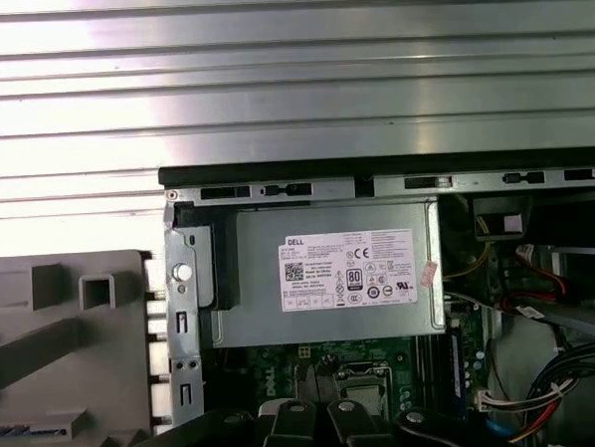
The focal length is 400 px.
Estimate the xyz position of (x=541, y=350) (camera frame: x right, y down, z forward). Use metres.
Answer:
(0.238, 0.124, 0.384)

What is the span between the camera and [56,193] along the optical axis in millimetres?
374

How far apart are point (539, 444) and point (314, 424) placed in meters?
0.311

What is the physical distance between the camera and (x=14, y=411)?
1.176ft

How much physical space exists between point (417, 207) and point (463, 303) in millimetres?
184

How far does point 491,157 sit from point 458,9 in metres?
0.253

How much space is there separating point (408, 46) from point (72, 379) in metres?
0.456

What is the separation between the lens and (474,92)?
39.3 cm

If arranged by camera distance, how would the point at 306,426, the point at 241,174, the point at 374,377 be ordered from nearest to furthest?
the point at 306,426, the point at 241,174, the point at 374,377

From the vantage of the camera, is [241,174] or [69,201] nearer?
[241,174]

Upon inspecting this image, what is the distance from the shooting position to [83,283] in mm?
328

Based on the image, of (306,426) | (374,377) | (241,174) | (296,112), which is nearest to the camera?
(306,426)

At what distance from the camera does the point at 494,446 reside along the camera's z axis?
9.5cm

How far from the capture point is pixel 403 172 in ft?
0.717

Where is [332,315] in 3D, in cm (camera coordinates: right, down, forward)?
(2.0, 5.2, 22.4)

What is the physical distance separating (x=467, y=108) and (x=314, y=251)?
0.265 metres

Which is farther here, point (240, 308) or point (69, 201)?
point (69, 201)

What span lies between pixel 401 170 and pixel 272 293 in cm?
9.9

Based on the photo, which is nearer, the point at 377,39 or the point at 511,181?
the point at 511,181

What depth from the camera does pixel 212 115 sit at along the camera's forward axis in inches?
15.03

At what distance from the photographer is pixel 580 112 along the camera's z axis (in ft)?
1.304

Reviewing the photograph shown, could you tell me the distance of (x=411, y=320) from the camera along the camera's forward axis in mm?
226

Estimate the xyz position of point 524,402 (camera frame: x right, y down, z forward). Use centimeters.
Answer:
(18.7, 14.7, 32.3)
